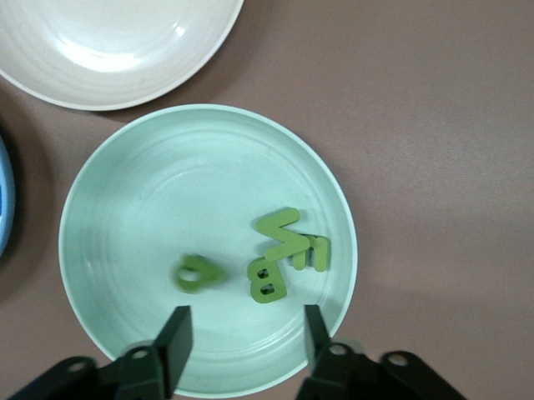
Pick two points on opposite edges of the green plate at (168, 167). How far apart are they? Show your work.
True size ≈ 19.8 cm
Edge pixels: (75, 179), (343, 318)
Apparent size = √((343 − 75)² + (318 − 179)²) = 302 px
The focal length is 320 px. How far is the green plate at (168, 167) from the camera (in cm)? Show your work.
Distance = focal length × true size / apparent size = 320 × 19.8 / 302 = 21.0 cm
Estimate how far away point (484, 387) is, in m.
0.239
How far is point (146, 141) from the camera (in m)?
0.215
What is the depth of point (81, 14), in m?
0.224
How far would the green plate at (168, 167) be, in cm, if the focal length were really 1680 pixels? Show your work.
Distance = focal length × true size / apparent size = 1680 × 19.8 / 302 = 110.1 cm
